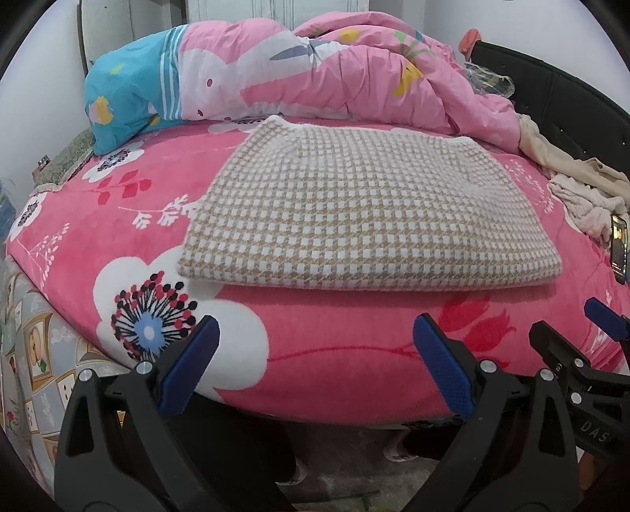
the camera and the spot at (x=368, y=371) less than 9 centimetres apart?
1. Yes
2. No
2
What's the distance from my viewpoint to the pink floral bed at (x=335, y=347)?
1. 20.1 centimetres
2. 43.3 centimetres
1
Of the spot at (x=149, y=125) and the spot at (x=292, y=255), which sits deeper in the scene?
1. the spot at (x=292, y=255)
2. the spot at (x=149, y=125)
2
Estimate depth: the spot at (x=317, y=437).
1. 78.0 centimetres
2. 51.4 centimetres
2
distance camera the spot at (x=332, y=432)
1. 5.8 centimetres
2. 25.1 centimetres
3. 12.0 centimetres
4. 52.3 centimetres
4
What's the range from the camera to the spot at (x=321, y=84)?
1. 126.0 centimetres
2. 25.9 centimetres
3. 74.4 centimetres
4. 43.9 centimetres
4
